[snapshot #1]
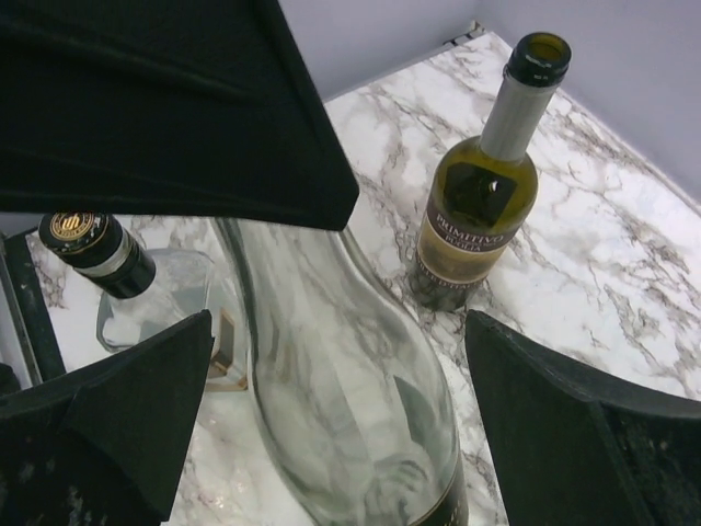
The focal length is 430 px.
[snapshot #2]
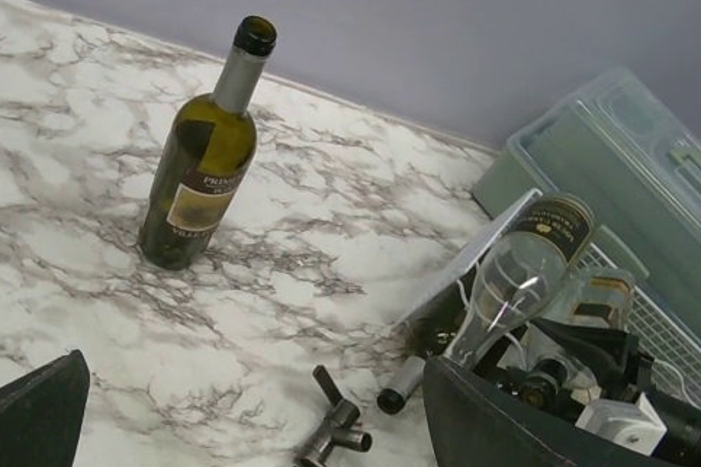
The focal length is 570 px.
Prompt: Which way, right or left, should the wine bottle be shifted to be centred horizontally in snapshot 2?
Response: right

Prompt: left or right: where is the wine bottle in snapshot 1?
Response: right

